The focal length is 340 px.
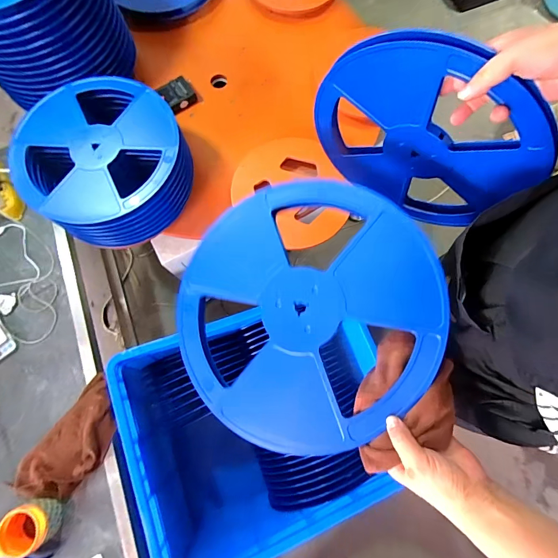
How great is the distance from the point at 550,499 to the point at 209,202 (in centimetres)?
140.0

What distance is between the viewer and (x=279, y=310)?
1.364 ft

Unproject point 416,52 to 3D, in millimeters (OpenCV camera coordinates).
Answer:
(146, -240, 358)

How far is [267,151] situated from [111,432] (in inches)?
27.83

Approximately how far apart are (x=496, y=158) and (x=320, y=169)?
0.453 meters

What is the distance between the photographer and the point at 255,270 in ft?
1.453

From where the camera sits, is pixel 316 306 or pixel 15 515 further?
pixel 15 515

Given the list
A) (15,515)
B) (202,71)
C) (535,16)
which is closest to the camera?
(15,515)

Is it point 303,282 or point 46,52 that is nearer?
point 303,282

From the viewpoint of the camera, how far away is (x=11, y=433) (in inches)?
29.03

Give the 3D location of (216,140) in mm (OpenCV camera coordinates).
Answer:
(-158, -354, 876)

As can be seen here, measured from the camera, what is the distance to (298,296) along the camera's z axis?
0.412m

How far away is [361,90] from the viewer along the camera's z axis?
1.437 ft

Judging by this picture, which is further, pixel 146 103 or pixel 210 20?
pixel 210 20

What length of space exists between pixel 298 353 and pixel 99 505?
23.91 inches

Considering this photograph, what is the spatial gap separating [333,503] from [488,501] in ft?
1.722

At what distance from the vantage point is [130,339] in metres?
1.224

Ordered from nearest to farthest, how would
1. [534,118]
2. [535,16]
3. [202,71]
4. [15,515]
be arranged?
1. [534,118]
2. [15,515]
3. [202,71]
4. [535,16]

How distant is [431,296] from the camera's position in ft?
1.242

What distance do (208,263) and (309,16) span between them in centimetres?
88.3

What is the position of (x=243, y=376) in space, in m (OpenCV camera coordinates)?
(-0.043, 0.119, 0.421)

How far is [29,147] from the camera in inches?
26.87

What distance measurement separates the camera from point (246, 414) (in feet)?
1.341
